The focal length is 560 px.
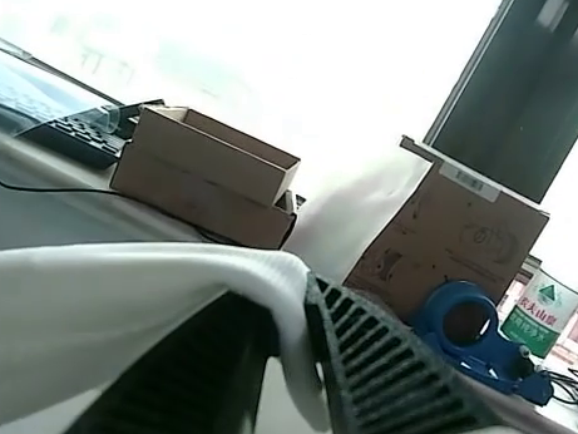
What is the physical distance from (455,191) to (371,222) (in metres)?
0.127

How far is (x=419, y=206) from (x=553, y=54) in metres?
0.273

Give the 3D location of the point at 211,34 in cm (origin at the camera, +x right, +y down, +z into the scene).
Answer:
(-10.9, -25.8, 80.1)

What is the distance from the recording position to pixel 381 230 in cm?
50.5

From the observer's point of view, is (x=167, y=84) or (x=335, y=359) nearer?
(x=335, y=359)

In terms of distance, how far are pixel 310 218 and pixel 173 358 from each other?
0.552 meters

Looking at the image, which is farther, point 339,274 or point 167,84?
point 167,84

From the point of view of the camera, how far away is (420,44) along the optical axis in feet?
2.460

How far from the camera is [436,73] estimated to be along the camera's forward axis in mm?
753

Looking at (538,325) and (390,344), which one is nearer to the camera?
(390,344)

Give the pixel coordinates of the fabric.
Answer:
[85, 321]

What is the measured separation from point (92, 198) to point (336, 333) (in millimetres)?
458

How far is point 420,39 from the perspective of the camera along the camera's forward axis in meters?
0.748

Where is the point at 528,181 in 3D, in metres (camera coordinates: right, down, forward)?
(0.307, -0.046, 0.704)

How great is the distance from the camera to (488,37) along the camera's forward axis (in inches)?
27.51

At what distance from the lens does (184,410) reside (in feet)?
0.299

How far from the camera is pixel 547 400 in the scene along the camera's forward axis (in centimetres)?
57.7

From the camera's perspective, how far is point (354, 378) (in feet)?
0.316
